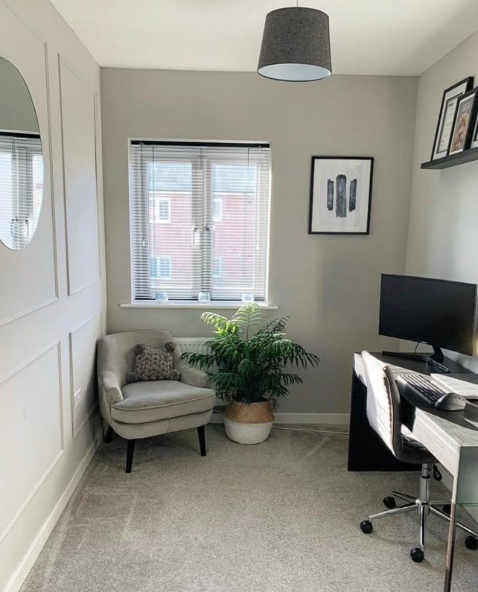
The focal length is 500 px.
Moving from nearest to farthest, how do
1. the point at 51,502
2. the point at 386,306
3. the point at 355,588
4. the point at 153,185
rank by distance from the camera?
the point at 355,588 → the point at 51,502 → the point at 386,306 → the point at 153,185

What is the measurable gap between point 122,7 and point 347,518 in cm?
262

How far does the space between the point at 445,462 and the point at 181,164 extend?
2467 millimetres

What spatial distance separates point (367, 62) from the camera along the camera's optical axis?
3.02 m

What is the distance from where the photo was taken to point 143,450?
9.99 ft

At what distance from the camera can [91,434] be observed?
299 centimetres

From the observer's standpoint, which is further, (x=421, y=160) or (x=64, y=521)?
(x=421, y=160)

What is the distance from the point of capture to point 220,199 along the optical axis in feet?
11.2

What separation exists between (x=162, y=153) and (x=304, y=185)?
3.15ft

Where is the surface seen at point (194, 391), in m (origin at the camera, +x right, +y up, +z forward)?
(-0.26, -0.56, 2.92)

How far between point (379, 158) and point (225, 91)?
43.0 inches

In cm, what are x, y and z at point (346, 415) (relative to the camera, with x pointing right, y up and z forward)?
(76, -85, 354)

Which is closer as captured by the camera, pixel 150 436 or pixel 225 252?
pixel 150 436

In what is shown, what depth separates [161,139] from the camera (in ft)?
10.8

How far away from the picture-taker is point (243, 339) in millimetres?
3332

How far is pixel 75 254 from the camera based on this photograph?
2670 millimetres

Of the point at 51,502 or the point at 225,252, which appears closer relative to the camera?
the point at 51,502

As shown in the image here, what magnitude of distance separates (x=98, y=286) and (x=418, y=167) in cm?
217

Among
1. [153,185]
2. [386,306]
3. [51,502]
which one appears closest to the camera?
[51,502]

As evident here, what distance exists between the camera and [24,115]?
1983mm

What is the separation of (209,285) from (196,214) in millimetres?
495

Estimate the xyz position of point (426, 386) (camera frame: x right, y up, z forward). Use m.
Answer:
(0.78, -0.38, 2.09)

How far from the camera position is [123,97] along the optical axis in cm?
324
